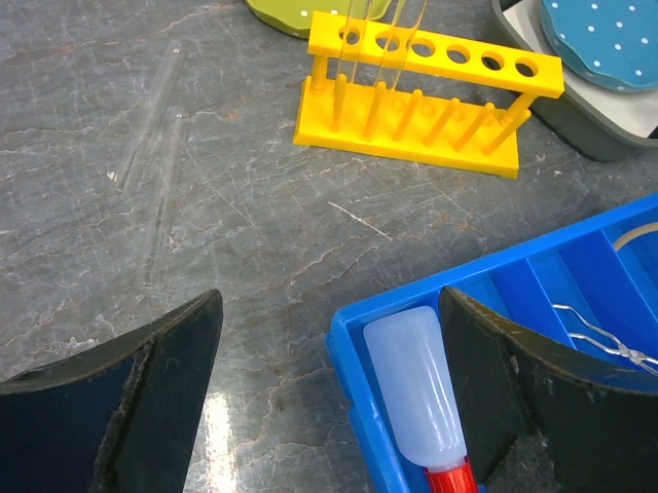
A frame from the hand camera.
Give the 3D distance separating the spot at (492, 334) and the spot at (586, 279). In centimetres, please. 33.6cm
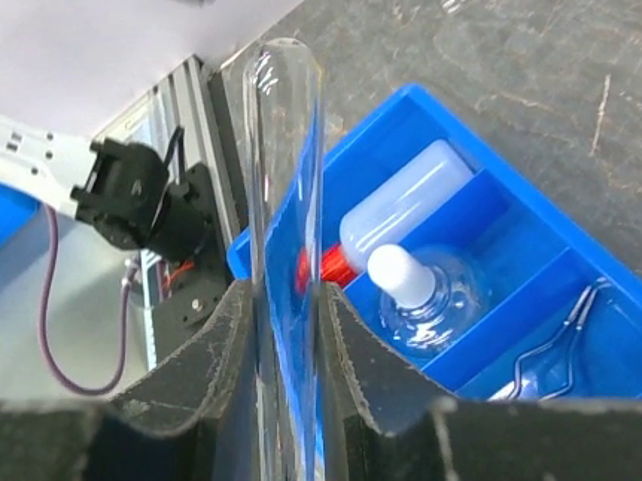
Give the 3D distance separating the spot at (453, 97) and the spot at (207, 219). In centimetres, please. 27.7cm
